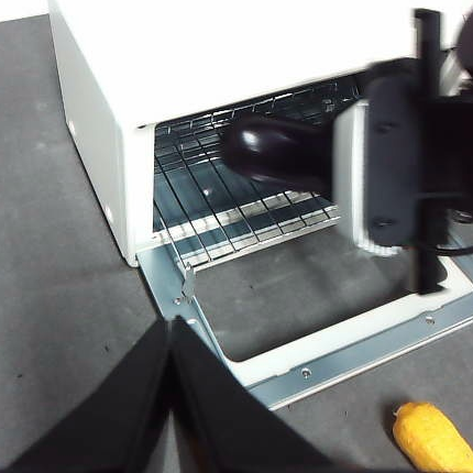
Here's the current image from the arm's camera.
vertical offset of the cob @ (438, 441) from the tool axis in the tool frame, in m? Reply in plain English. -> The up/down offset of the cob @ (438, 441) from the tool axis, in the end effector's frame, is 0.214 m down.
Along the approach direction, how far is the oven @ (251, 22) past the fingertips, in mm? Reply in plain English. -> The fingertips would draw even with the oven @ (251, 22) after a forward move of 303 mm.
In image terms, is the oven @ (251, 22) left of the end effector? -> No.
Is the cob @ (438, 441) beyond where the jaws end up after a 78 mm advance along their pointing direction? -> Yes.
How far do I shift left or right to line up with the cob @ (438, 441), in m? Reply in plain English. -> Compared with the fingertips, the cob @ (438, 441) sits off to the side by 0.193 m right.
